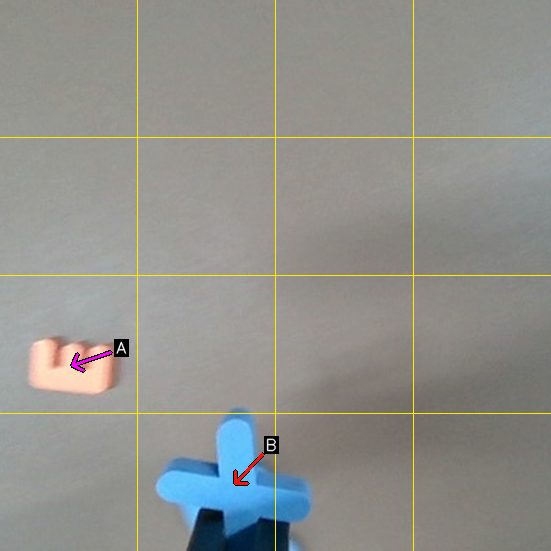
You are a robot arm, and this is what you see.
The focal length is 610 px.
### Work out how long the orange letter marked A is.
roughly 3.6 centimeters

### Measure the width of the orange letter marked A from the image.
roughly 2.1 centimeters

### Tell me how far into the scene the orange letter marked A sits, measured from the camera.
roughly 24.9 centimeters

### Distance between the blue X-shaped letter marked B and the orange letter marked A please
roughly 12.7 centimeters

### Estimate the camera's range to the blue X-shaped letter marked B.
roughly 14.9 centimeters

